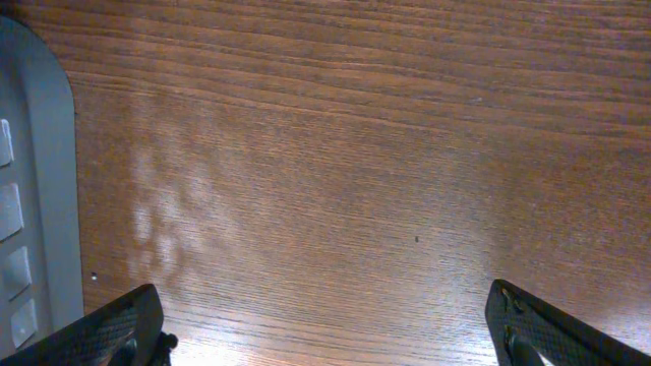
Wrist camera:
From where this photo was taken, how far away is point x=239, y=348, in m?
0.237 m
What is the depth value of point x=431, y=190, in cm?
17.2 cm
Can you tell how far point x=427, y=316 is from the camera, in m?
0.200 m
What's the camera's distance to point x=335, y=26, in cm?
15.2 cm
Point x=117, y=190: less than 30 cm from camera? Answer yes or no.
yes
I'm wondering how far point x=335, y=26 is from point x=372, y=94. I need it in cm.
3.5 cm
